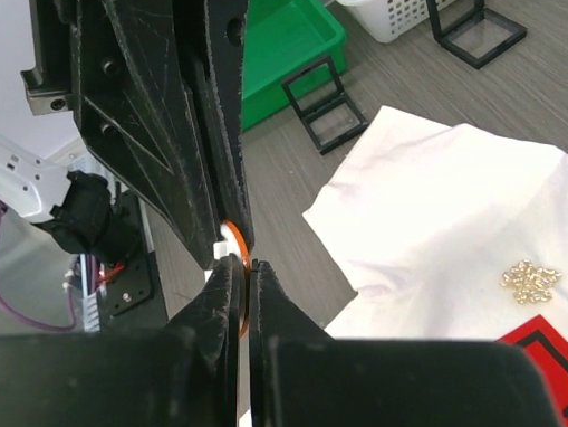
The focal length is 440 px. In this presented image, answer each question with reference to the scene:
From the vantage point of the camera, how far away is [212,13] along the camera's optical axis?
141 mm

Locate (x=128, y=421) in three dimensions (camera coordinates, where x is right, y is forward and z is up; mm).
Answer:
(-11, 30, -15)

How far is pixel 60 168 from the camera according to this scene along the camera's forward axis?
0.491m

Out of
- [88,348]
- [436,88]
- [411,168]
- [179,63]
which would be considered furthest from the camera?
[436,88]

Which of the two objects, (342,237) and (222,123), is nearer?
(222,123)

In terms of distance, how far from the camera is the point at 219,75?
148 mm

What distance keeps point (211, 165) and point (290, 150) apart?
0.435 m

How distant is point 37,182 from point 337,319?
353mm

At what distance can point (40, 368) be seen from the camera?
32 mm

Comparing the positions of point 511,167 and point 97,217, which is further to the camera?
point 97,217

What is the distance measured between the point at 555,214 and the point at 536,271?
5.9 cm

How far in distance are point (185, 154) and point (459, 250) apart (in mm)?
354

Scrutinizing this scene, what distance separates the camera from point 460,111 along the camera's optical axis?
0.513 meters

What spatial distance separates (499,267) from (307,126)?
0.291m

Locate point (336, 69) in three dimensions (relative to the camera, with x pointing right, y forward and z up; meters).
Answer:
(0.071, 0.606, 0.197)

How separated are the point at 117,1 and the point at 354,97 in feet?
1.612

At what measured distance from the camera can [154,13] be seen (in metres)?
0.130

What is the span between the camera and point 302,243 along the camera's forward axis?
19.99 inches

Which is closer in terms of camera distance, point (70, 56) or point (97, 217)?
point (70, 56)

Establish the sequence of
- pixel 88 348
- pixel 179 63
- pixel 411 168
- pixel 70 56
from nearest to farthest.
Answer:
pixel 88 348 < pixel 179 63 < pixel 70 56 < pixel 411 168

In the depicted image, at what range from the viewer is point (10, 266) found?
70.8 cm

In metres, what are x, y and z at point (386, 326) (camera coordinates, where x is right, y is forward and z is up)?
(0.096, 0.418, -0.107)

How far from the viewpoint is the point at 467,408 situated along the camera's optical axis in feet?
0.107
